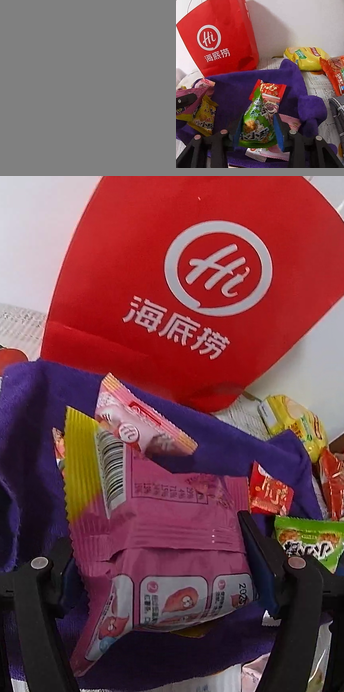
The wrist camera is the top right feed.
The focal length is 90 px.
> Tell me if point 326,135 is farther away than the soft purple towel at 242,86. True or false?
false
> Depth-wise, point 201,127 or the restaurant logo at 209,38: which comes first? Answer in a sentence.
Point 201,127 is the nearer one.
> Can you estimate how far the restaurant logo at 209,38 is from the soft purple towel at 242,86? Tell me briefly.
17.3 cm
> From where this photo was taken, how far away is point 263,130? Tell me briefly.
9.2 cm.
